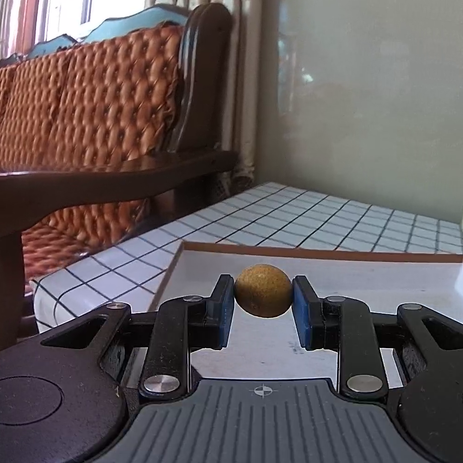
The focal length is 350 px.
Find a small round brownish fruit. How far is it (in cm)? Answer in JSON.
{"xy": [262, 289], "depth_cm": 13.1}
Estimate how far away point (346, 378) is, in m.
0.063
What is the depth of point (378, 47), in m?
0.648
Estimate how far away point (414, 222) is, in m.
0.603
